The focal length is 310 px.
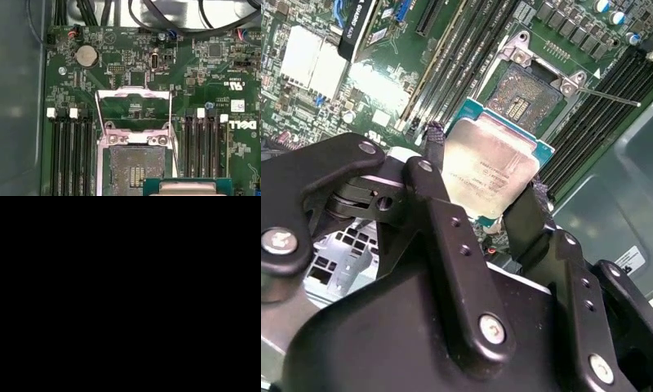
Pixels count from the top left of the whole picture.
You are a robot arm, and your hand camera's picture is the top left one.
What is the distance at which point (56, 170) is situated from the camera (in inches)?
11.66

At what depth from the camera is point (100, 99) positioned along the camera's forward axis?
299 mm

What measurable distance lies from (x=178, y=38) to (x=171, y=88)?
0.162 ft

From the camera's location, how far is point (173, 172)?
287mm

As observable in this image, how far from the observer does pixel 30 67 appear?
11.00 inches

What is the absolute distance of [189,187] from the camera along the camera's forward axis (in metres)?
0.151

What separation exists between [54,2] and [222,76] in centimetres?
18.5

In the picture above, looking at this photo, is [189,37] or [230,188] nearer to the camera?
[230,188]

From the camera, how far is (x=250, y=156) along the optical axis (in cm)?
28.1

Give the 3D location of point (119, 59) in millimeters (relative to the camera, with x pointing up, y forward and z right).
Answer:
(38, 298, -10)

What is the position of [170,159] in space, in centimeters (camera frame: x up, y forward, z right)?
(-5.8, 28.7, 3.8)

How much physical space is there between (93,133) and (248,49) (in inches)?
6.68

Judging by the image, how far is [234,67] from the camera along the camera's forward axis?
0.938ft

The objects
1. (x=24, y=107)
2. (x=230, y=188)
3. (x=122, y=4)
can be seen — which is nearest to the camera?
(x=230, y=188)

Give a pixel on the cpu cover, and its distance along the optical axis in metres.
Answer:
(133, 92), 0.296 metres

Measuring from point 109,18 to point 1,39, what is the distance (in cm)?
11.8

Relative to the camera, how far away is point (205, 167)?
0.281 m

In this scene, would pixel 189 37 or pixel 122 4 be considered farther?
pixel 122 4
